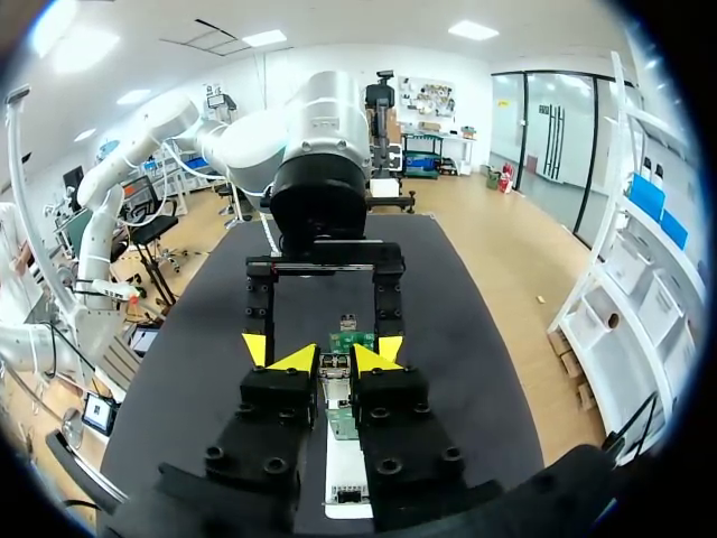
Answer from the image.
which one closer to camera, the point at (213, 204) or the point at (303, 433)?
point at (303, 433)
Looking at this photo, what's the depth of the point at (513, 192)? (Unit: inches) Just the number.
119.4
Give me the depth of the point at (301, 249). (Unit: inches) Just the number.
7.6
